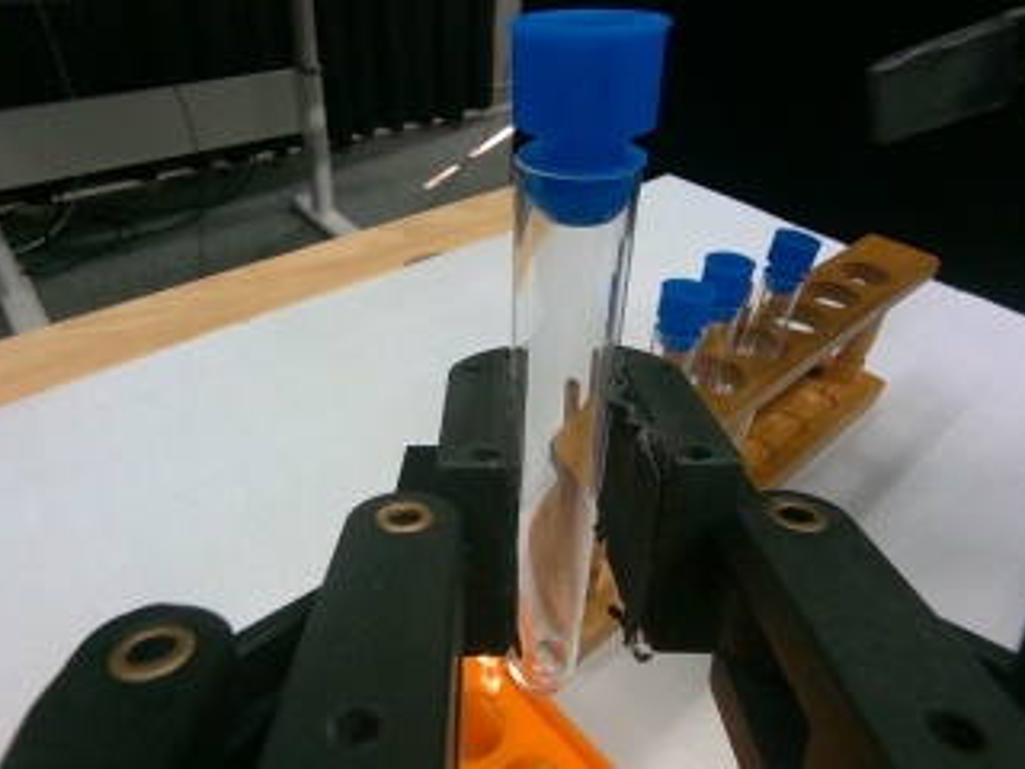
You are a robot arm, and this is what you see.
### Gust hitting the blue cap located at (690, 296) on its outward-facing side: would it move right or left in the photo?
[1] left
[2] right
1

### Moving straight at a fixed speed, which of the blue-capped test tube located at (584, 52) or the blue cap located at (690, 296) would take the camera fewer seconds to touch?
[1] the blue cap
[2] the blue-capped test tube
2

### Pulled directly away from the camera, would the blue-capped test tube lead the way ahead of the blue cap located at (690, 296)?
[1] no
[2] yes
1

